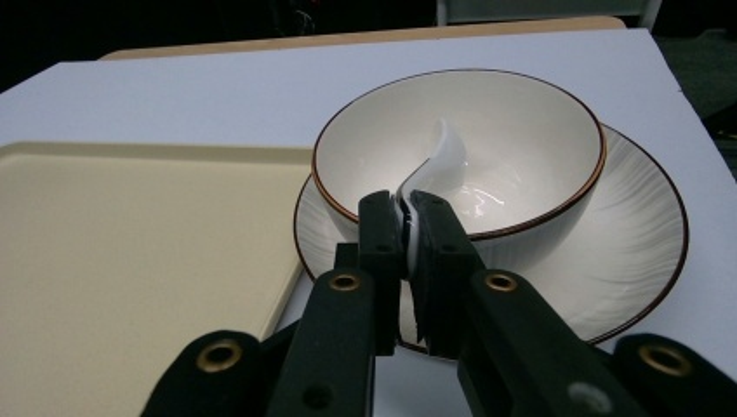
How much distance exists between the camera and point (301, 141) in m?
0.311

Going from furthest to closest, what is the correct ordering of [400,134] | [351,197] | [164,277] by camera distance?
[164,277] > [400,134] > [351,197]

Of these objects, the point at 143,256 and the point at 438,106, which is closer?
the point at 438,106

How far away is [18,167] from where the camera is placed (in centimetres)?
35.1

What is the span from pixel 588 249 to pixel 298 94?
0.954 feet

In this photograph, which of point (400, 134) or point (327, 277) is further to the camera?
point (400, 134)

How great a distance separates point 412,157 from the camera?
0.201 meters

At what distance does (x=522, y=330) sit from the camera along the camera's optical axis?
0.058m

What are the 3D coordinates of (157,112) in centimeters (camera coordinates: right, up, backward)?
(-22.2, 10.2, -39.7)

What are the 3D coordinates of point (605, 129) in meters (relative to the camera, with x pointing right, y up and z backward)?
(0.129, 0.043, -0.204)

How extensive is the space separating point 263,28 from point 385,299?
5.486 feet

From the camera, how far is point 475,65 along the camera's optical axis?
1.179 ft

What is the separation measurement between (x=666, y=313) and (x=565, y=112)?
0.099 m

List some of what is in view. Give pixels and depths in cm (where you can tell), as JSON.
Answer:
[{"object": "bowl", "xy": [522, 131], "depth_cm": 18.3}, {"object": "white spoon", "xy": [438, 164]}, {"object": "plate", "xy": [644, 252], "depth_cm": 16.3}]

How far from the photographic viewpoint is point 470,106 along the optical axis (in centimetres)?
19.4

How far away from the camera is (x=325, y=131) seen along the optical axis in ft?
0.561

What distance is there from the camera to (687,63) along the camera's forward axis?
150.3 centimetres

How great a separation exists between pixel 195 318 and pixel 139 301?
1.64 inches
